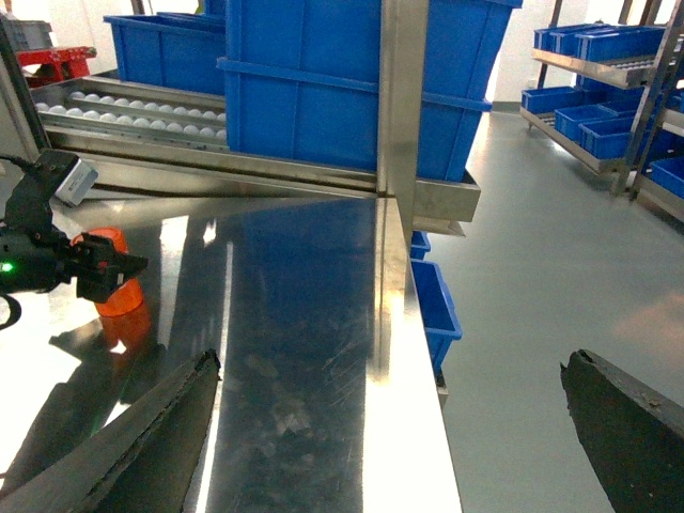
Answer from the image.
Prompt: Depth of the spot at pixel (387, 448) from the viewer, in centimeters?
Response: 32.3 centimeters.

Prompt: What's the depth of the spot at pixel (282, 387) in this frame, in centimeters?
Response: 37.6 centimeters.

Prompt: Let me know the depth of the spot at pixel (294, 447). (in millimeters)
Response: 324 millimeters.

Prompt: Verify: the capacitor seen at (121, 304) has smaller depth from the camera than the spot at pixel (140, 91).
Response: Yes.

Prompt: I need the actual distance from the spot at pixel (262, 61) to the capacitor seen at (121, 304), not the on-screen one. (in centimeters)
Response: 50.0 centimeters.

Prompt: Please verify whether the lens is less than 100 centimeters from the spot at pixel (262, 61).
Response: Yes.

